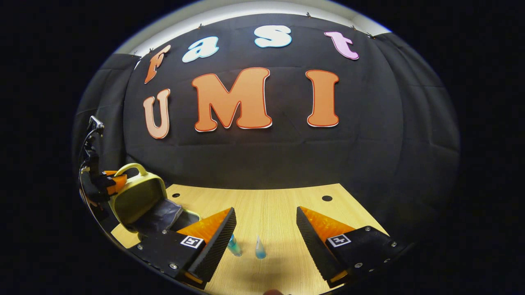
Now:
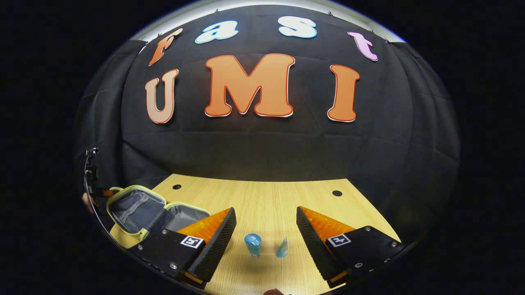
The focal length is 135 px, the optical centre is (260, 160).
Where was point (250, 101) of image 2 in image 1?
[232, 116]
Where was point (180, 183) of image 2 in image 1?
[179, 192]
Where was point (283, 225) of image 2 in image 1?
[268, 229]
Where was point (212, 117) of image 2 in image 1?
[201, 132]
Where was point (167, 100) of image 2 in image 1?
[163, 118]
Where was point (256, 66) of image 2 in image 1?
[235, 83]
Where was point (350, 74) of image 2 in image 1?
[327, 77]
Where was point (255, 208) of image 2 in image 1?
[243, 214]
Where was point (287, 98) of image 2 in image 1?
[265, 110]
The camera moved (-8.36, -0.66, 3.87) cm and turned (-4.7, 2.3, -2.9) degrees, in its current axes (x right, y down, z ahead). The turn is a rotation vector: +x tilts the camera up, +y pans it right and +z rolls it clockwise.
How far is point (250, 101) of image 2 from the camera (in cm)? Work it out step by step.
In image 1: (232, 116)
Lens distortion: too large to triangulate
Depth by eye ≈ 45.2 cm
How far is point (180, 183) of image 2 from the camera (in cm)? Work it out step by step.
In image 1: (179, 192)
Lens distortion: too large to triangulate
Depth by eye ≈ 62.7 cm
